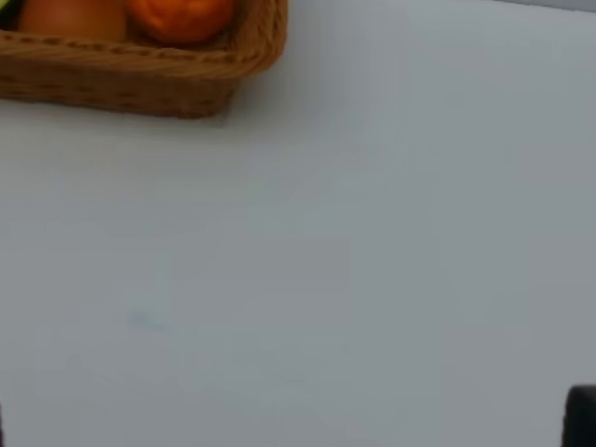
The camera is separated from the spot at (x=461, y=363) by 17.7 inches.
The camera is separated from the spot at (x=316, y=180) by 20.7 inches.
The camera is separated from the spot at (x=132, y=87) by 20.1 inches.
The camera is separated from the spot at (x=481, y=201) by 21.0 inches.
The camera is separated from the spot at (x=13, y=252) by 17.9 inches.
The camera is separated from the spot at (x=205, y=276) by 18.2 inches.
